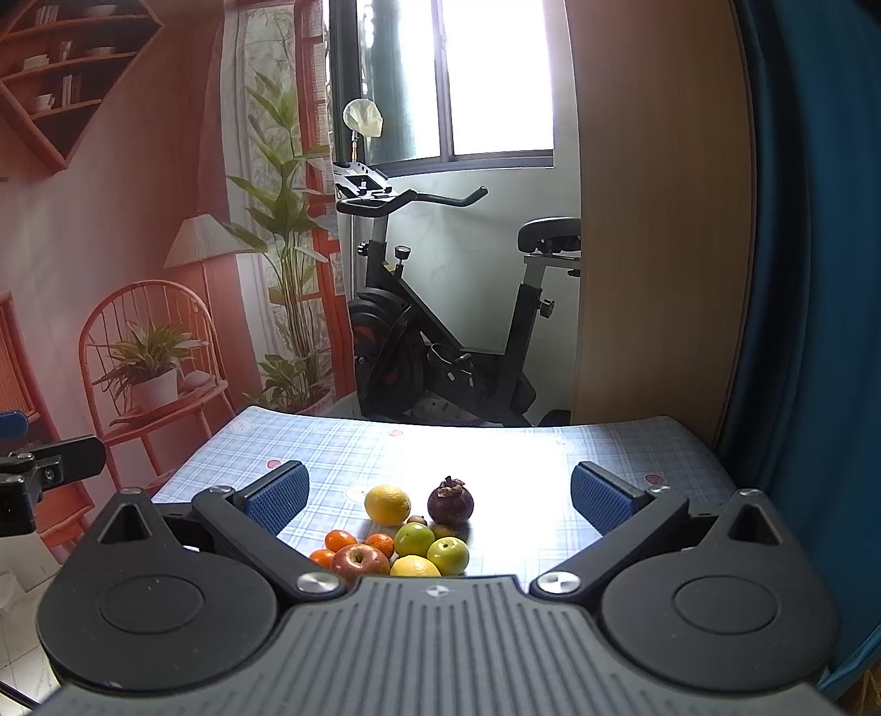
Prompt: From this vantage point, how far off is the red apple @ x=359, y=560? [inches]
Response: 15.8 inches

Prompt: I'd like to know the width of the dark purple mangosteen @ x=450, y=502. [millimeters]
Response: 56 millimeters

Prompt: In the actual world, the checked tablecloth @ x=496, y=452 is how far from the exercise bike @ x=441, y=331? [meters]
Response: 0.715 meters

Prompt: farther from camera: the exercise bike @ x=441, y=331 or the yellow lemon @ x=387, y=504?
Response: the exercise bike

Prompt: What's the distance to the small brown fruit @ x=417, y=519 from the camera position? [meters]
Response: 0.493 meters

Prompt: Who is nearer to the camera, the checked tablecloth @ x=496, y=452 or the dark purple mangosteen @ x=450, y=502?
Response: the dark purple mangosteen

